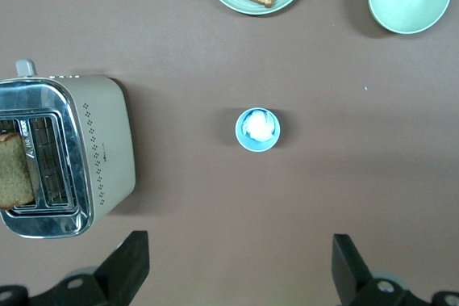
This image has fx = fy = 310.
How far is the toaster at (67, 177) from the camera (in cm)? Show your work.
True size ≈ 25.7 cm
Edges: (67, 76), (68, 236)
Size in pixels = sqrt((68 - 67)^2 + (236 - 76)^2) = 160 px
Distance from the camera = focal length * true size / size in pixels = 310 * 25.7 / 160 = 49.8 cm
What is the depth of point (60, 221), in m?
0.494
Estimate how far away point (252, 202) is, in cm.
65.0
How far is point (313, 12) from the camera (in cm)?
57.5
